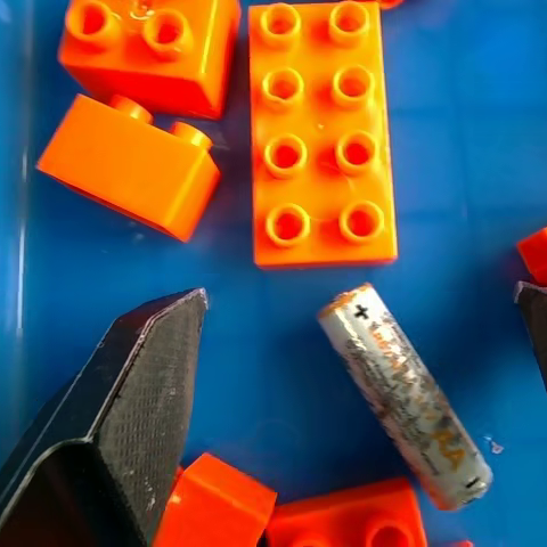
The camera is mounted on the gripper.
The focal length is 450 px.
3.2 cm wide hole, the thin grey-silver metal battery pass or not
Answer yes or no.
Yes.
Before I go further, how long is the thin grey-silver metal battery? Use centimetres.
4.8 cm.
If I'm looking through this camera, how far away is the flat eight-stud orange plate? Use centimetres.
9.3 cm.
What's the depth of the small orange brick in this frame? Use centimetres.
9.2 cm.
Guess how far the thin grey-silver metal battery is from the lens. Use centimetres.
9.0 cm.
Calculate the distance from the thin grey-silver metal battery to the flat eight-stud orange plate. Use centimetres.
5.7 cm.
